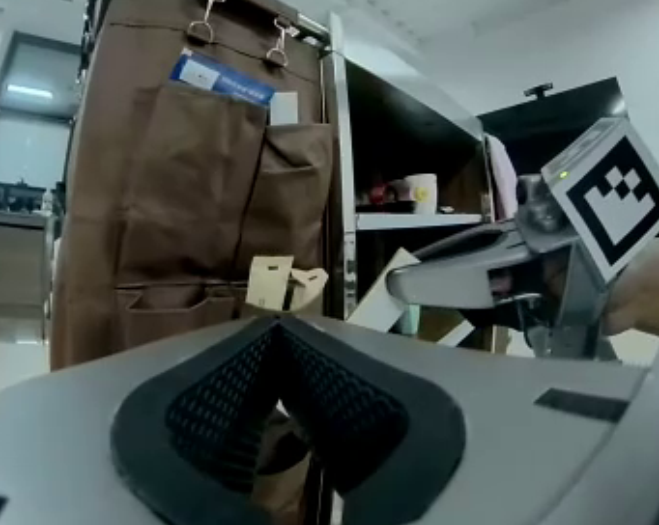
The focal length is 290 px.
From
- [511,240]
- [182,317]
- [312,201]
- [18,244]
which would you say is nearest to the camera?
[511,240]

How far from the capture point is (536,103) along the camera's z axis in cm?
262.2

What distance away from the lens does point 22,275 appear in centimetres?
124.6

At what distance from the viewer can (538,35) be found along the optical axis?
2.41 meters

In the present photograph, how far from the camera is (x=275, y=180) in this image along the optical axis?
0.27 metres

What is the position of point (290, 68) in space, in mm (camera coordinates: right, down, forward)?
(-45, -251, 320)

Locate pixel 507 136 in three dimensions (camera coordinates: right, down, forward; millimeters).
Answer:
(2089, -1304, 2926)

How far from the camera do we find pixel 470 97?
3121 mm

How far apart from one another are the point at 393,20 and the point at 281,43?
345.7 centimetres

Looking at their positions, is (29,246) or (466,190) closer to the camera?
(466,190)

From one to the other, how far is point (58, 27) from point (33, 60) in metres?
0.46

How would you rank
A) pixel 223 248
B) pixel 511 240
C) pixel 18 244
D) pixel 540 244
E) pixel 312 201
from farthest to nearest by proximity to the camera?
1. pixel 18 244
2. pixel 312 201
3. pixel 223 248
4. pixel 511 240
5. pixel 540 244

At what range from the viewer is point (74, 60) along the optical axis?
72.15 inches

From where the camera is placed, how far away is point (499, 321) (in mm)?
208

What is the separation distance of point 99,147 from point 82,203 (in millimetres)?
52

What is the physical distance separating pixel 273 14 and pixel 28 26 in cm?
363.0

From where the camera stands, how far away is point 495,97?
2937 millimetres

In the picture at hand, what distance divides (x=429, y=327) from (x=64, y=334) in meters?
0.84

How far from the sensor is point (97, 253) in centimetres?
20.8

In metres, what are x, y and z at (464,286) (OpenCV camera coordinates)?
(0.088, 0.019, 0.193)

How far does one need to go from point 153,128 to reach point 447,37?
430.0 cm

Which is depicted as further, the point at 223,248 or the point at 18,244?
the point at 18,244

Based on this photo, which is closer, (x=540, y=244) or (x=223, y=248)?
(x=540, y=244)
